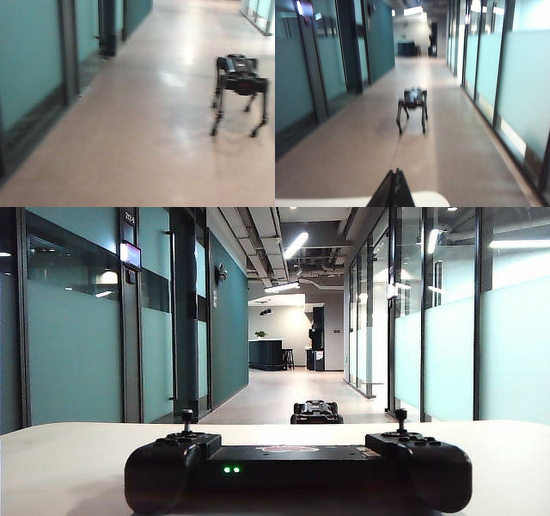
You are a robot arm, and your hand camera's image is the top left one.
[INFO] the surface at (162, 165) distance from lens (m): 1.83
[INFO] the robot dog at (240, 86) / the surface at (134, 181) distance (m): 0.86
[INFO] distance camera to the robot dog at (240, 86) (m): 1.98
[INFO] Distance (the surface at (146, 43), the surface at (156, 116)) (m): 2.10
[INFO] distance camera to the surface at (134, 181) (m): 1.69
[INFO] the surface at (231, 30) camera distance (m): 5.20
[INFO] the surface at (146, 43) depth estimate (m): 4.33
